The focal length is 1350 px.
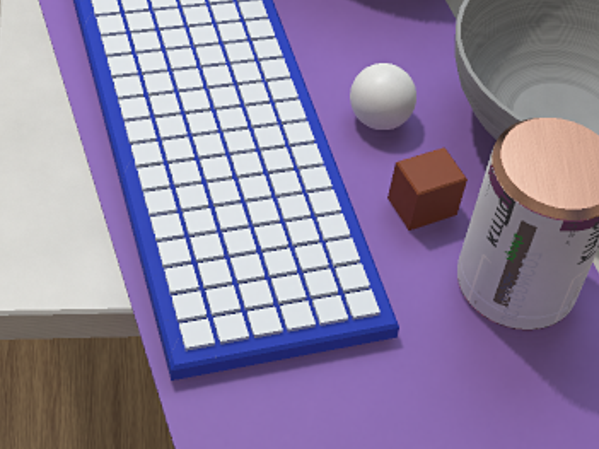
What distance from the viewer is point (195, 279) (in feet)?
2.50

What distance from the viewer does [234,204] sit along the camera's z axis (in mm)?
802

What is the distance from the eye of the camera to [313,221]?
2.623 ft

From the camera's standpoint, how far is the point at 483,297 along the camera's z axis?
770 mm

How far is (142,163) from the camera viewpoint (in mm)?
811

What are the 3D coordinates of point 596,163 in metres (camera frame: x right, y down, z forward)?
(0.161, -0.033, 0.720)

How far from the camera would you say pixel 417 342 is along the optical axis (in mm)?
769

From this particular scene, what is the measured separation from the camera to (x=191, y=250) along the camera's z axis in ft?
2.55

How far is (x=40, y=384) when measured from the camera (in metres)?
1.48

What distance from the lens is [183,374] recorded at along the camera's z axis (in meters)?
0.73
